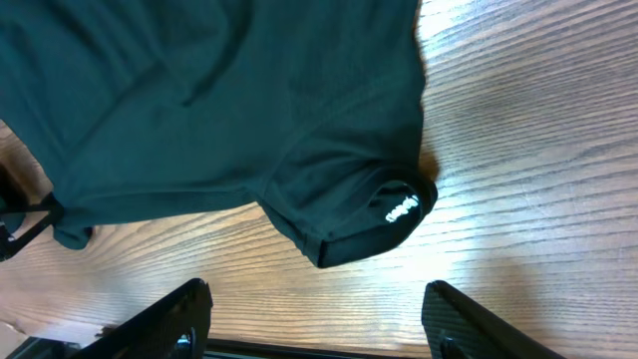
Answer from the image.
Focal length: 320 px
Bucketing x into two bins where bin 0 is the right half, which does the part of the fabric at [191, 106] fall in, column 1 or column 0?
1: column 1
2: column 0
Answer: 1
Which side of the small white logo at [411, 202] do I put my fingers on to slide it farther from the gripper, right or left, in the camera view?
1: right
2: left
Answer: 2
